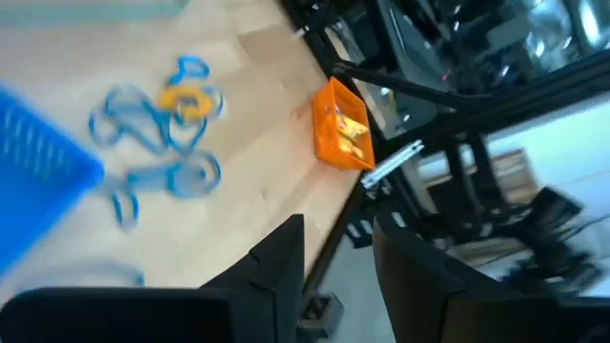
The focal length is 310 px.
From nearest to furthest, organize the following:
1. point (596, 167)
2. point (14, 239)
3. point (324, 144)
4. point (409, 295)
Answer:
1. point (409, 295)
2. point (14, 239)
3. point (324, 144)
4. point (596, 167)

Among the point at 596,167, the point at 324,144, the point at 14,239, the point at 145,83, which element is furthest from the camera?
the point at 596,167

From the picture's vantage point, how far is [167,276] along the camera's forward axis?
0.974 ft

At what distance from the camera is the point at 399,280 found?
8.1cm

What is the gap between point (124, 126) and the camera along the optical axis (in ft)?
0.975

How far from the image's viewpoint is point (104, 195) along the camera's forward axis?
26.8cm

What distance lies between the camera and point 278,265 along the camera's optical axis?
0.226 feet

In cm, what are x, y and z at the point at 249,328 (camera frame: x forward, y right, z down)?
(4.4, -0.8, 2.2)

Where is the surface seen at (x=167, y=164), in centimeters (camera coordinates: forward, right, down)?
(32.4, -14.8, -1.2)

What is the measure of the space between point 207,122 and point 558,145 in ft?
6.723

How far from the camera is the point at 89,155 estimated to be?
0.216m

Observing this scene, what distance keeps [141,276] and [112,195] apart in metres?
0.077

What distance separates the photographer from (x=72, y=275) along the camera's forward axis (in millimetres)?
237

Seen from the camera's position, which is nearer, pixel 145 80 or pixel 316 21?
pixel 145 80

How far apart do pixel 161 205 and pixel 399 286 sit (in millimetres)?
284

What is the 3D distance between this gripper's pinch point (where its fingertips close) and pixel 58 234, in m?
0.240

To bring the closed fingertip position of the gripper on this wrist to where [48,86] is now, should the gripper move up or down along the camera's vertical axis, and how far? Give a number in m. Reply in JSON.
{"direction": "up", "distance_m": 0.093}

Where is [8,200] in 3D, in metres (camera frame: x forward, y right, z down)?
(0.215, -0.210, 0.018)

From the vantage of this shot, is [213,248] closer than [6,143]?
No

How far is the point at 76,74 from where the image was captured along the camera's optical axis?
0.898ft

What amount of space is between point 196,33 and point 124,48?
11.3cm

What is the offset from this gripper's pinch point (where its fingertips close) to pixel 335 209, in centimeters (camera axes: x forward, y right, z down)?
(45.9, 4.2, 4.3)

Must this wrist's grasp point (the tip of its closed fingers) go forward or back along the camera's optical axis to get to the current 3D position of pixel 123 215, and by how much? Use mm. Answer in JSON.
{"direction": "forward", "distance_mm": 168}

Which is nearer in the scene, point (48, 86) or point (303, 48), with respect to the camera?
point (48, 86)

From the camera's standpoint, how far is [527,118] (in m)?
0.553

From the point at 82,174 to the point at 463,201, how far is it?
0.653m

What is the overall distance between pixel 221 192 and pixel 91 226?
143mm
